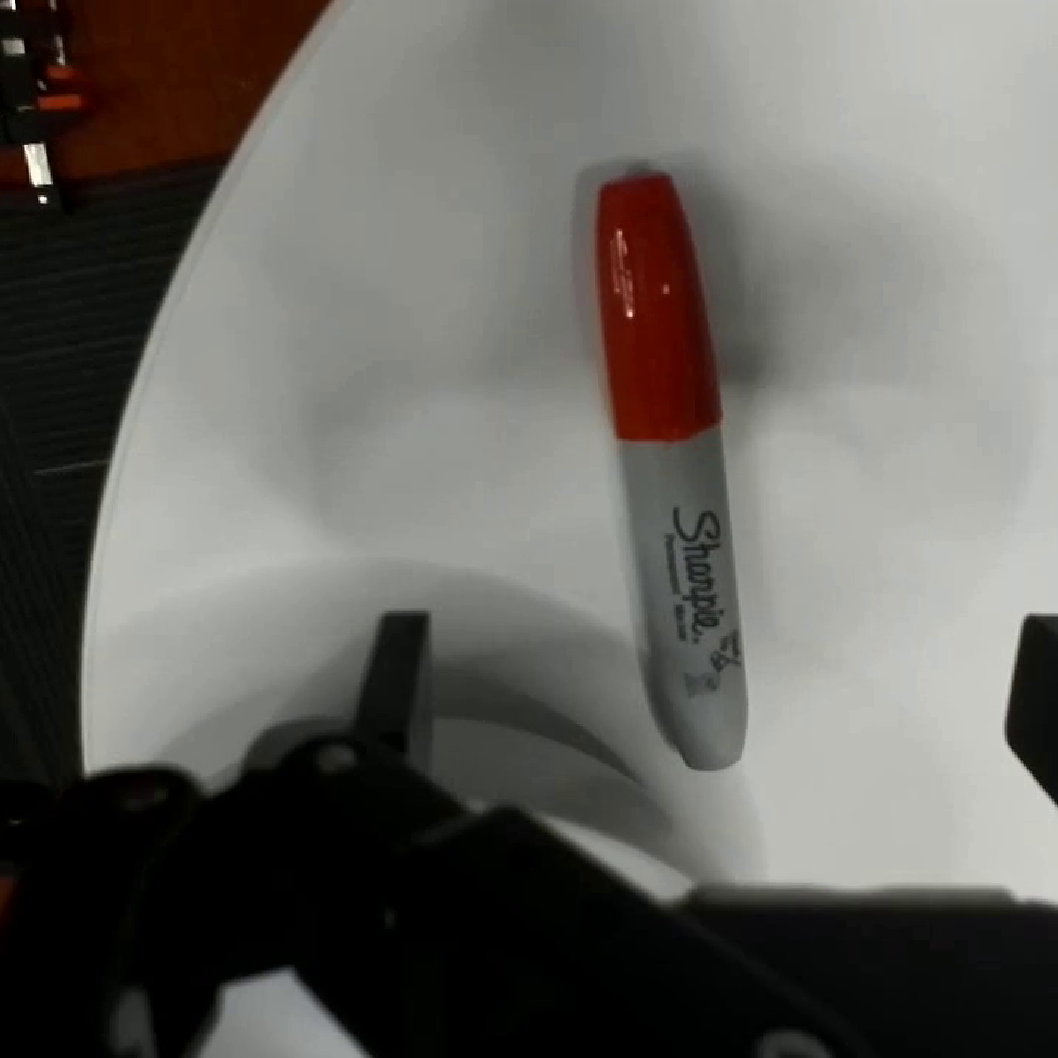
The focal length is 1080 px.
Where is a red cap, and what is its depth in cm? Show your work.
Location: (660, 362)
Edge pixels: (636, 174), (670, 441)
Apparent size = sqrt((670 - 636)^2 + (441 - 174)^2) = 269 px
Physical size: about 5.2 cm
Distance = focal length * physical size / apparent size = 1080 * 5.2 / 269 = 20.9 cm
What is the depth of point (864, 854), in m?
0.291
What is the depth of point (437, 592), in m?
0.255
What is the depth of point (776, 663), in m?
0.265
